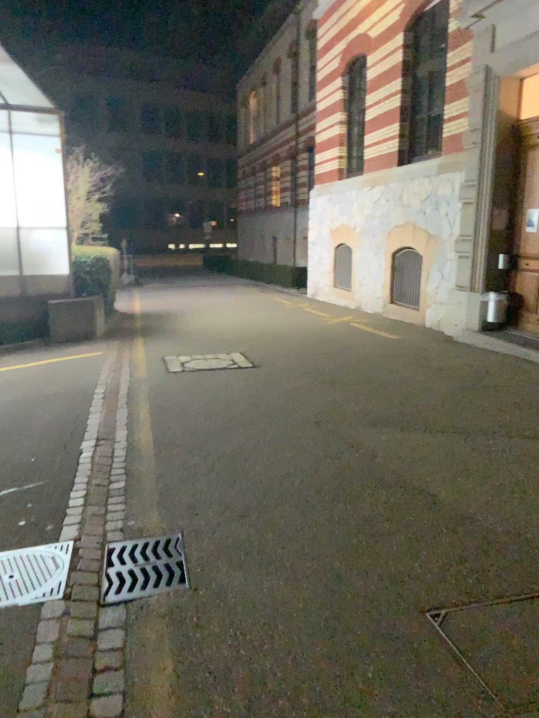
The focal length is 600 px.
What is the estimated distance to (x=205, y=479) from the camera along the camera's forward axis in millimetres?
3838

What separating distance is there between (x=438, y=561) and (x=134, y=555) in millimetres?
1450

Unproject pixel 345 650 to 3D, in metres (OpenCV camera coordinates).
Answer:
(0.28, 1.10, 2.20)

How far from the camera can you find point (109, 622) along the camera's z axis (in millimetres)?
2426

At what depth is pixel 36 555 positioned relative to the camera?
2.91 m

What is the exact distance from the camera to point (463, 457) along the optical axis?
407 cm

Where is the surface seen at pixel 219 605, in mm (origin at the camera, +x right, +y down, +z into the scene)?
(-206, 1062, 2496)

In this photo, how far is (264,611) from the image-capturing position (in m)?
2.45

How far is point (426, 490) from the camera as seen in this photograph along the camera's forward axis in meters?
3.56

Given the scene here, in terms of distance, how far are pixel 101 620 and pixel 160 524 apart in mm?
831

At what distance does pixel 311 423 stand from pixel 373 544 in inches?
80.6

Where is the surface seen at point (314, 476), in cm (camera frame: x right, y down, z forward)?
(29, 80, 383)

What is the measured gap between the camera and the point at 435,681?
204 centimetres

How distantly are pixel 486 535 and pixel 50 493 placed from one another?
8.19ft

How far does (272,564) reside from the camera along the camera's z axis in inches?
111

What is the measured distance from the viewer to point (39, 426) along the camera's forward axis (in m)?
4.88
